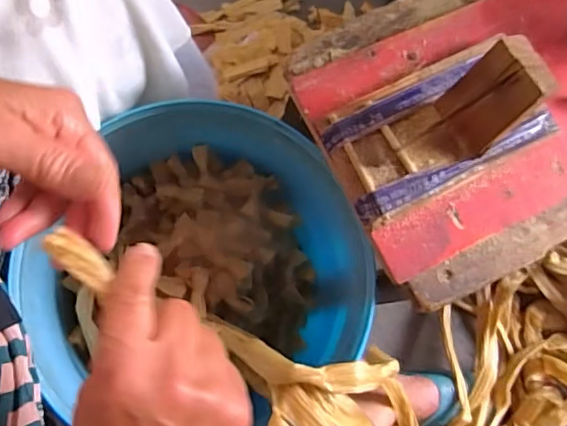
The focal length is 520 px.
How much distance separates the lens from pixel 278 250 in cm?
60.4

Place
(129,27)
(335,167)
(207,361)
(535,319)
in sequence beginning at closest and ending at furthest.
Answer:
(207,361) → (335,167) → (129,27) → (535,319)

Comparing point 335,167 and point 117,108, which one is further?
point 117,108

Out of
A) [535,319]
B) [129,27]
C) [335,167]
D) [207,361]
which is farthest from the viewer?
[535,319]

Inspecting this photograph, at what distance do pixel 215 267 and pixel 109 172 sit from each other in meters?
0.25

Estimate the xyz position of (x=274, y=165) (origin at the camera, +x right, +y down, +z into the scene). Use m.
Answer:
(-0.010, -0.050, 0.552)

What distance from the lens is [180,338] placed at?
9.75 inches

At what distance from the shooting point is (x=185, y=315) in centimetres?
25.9

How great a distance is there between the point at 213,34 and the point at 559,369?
2.333 ft

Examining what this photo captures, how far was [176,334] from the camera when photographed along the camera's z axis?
9.75 inches

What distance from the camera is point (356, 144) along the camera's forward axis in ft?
1.20

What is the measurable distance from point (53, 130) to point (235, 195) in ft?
1.01

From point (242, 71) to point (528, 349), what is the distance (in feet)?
1.93

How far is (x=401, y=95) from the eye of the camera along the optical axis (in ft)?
1.22

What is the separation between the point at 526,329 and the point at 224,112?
60.0cm

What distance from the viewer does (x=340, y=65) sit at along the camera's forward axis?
397 millimetres

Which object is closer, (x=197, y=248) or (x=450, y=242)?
(x=450, y=242)

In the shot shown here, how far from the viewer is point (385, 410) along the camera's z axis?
2.191ft

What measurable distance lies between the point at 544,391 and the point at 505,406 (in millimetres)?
58

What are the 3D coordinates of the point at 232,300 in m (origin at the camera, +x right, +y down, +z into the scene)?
(-0.052, 0.089, 0.528)

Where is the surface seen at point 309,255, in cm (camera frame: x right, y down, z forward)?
(3.2, 5.2, 64.2)

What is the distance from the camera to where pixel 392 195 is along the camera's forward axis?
0.35 m
